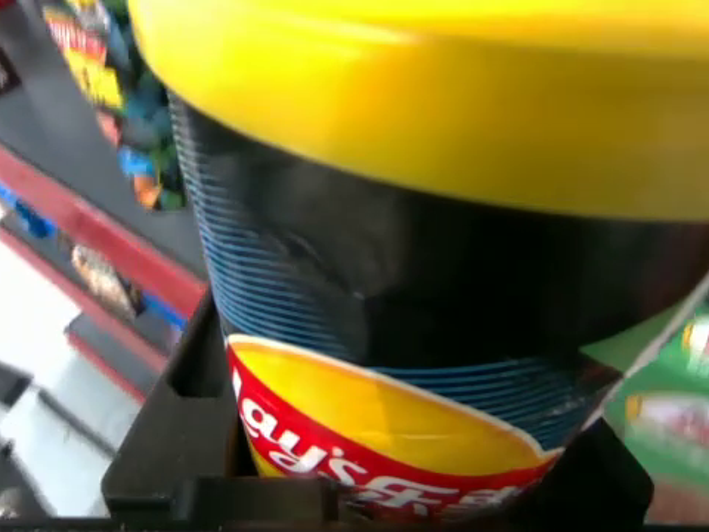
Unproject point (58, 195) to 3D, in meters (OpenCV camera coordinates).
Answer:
(-0.300, -0.071, 0.462)

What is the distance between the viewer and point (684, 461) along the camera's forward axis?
0.226m

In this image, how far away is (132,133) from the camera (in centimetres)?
35.1

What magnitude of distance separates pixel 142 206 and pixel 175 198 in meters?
0.046

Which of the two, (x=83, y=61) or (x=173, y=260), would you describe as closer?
(x=83, y=61)

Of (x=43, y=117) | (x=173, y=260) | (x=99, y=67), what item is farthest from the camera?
(x=43, y=117)

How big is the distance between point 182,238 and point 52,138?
226 millimetres

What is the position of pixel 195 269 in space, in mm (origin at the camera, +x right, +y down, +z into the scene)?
(-137, 3, 404)

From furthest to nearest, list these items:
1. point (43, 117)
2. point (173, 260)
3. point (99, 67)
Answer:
point (43, 117)
point (173, 260)
point (99, 67)

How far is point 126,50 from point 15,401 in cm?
130.6

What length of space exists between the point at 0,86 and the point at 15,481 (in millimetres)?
448

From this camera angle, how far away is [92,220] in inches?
17.65

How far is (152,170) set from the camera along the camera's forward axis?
38.1cm

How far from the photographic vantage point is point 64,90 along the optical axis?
550 mm

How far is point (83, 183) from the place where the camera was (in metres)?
0.458

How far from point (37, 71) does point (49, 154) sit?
0.176 metres

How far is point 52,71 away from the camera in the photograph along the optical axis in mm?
573

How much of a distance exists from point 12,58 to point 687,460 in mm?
778

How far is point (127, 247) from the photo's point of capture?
0.434 meters

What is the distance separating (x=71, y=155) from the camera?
48.0 centimetres

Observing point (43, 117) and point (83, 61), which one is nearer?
point (83, 61)

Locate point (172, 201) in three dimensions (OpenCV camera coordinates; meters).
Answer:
(-0.162, -0.057, 0.415)
